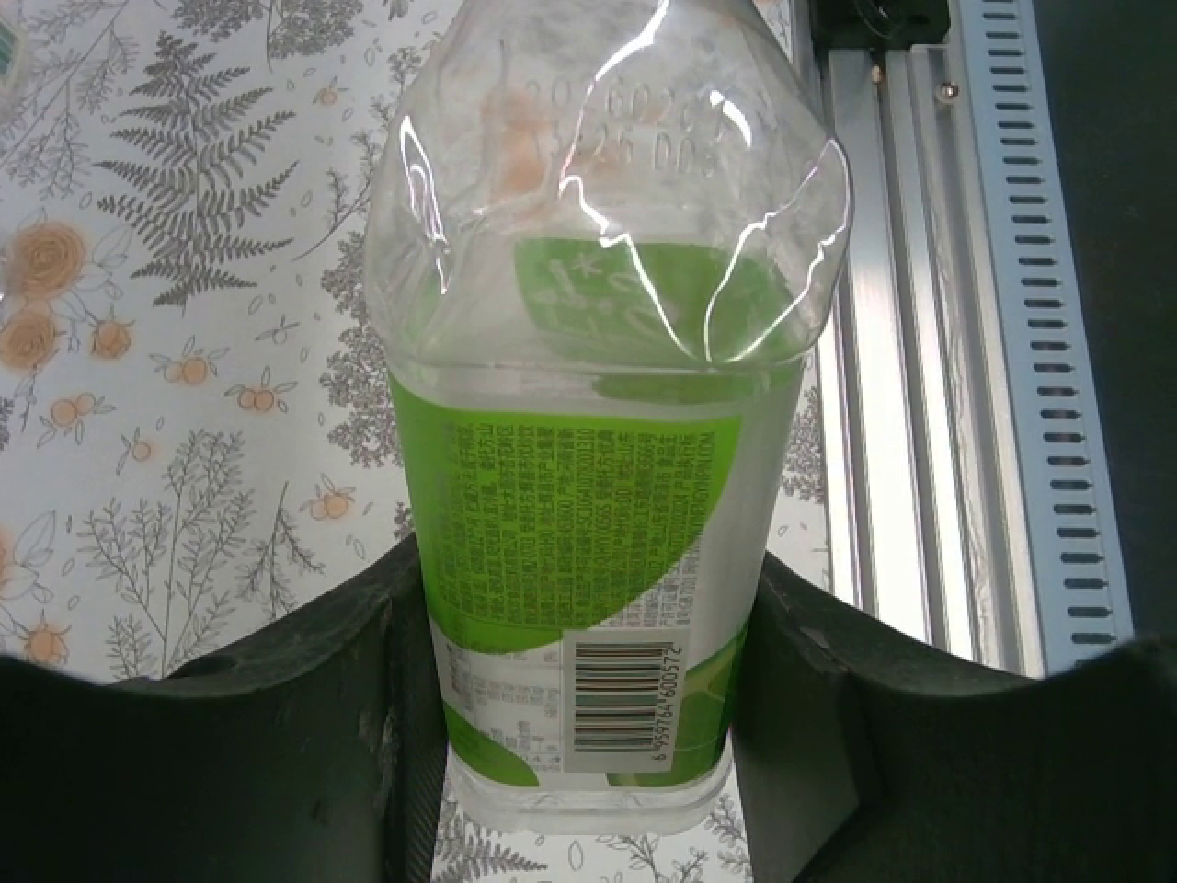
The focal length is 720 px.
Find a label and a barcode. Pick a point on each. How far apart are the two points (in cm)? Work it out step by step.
Label: pixel (561, 523), depth ≈ 8.6 cm
Barcode: pixel (628, 681), depth ≈ 10.1 cm
Difference in the image plane ≈ 2.5 cm
Depth difference = 10.1 - 8.6 = 1.5 cm
Straight-line distance = sqrt(difference in the image plane^2 + depth difference^2) = sqrt(2.5^2 + 1.5^2) = 2.9 cm
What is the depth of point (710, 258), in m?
0.073
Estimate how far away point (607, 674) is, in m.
0.100
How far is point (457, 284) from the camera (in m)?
0.075
